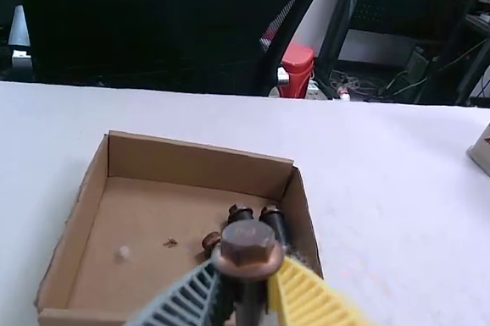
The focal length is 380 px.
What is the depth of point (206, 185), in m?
0.360
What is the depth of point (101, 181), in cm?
31.7
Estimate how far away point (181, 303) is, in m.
0.099
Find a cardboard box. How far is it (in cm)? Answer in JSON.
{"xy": [152, 190], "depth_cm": 34.5}
